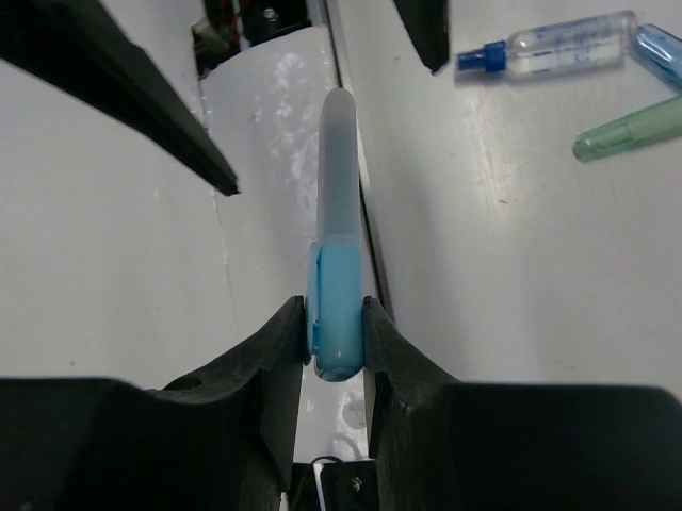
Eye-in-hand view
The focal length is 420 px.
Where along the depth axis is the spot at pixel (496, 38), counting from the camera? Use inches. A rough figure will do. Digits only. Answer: 14
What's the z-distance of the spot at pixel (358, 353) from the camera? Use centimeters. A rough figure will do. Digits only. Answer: 13
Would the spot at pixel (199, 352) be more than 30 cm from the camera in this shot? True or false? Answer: true
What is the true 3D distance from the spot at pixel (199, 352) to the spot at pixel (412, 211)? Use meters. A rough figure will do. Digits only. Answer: 0.26
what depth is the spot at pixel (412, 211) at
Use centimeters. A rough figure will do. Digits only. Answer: 37
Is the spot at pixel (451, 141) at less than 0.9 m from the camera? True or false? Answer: true
